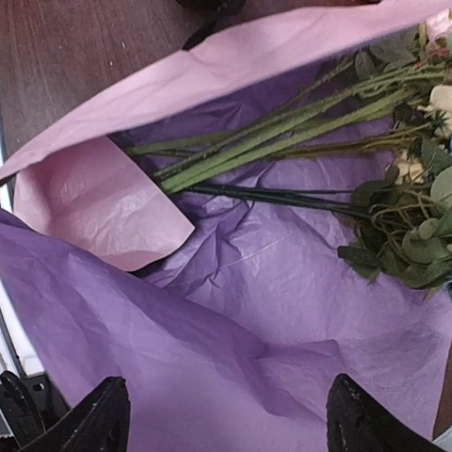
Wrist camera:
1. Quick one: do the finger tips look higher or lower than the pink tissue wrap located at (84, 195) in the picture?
Lower.
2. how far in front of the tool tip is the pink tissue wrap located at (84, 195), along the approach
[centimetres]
13 centimetres.
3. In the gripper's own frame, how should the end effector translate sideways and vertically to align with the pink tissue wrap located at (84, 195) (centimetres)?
10 centimetres left and 2 centimetres up.
